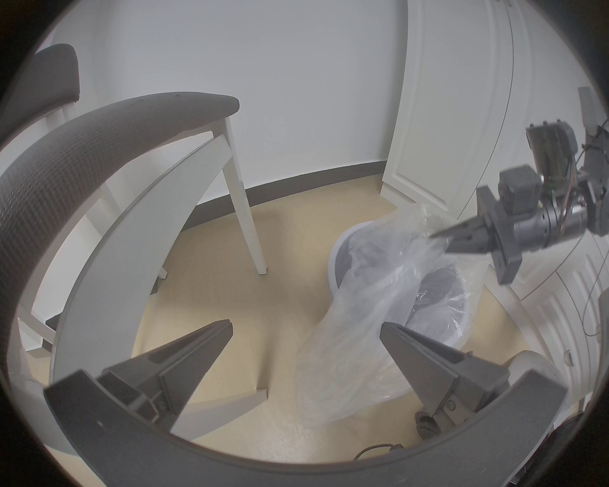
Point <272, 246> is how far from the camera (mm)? 569
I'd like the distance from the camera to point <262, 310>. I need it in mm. 412
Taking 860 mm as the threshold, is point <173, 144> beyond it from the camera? No.
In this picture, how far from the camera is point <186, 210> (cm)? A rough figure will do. 12
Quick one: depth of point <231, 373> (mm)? 300
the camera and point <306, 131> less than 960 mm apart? Yes.
